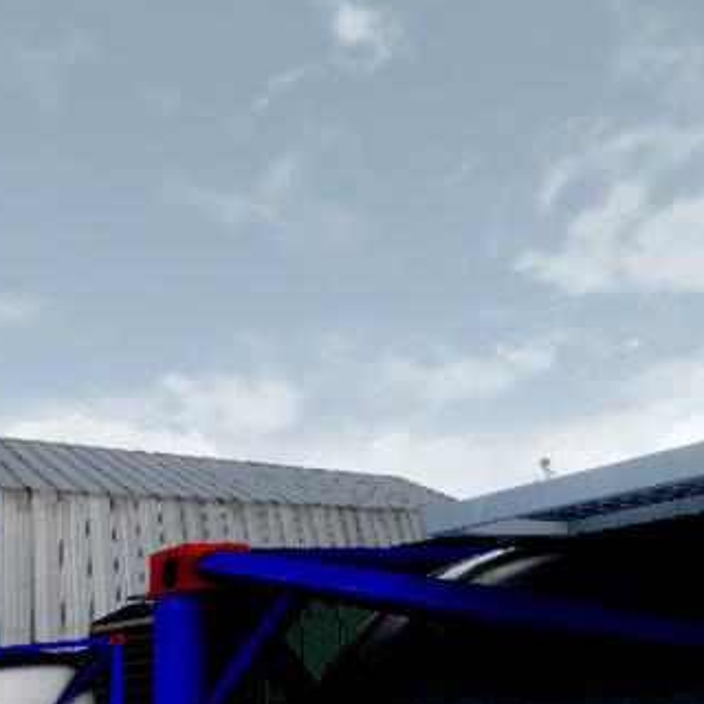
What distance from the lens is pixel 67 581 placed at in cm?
3664

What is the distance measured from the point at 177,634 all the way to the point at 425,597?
0.84m

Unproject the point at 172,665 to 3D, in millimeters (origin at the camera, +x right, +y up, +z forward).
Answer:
(-517, -930, 2073)

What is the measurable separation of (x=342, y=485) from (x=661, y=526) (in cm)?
5986

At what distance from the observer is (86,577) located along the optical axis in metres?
37.4

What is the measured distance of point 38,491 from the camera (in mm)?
38296

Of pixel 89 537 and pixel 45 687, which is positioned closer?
pixel 45 687

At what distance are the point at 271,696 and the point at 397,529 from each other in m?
44.5

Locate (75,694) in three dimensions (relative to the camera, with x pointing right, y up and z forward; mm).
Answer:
(-3828, -4850, 9993)

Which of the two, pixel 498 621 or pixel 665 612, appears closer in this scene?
pixel 665 612

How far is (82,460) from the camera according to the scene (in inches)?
1878

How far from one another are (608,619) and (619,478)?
344mm

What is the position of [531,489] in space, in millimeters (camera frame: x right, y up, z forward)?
(385, -302, 1472)

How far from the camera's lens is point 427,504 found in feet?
199

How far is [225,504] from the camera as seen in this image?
45.5 m

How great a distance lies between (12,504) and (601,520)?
40.2m

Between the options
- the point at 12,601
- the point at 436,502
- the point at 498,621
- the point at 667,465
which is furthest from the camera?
the point at 436,502

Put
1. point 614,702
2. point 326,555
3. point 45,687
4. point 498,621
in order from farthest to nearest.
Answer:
point 45,687
point 326,555
point 498,621
point 614,702

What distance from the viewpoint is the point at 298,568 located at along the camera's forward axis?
1948 mm

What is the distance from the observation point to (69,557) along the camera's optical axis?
37.4m

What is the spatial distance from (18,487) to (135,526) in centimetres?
651

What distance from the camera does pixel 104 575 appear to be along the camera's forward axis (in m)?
38.0

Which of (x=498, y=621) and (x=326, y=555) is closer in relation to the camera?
(x=498, y=621)
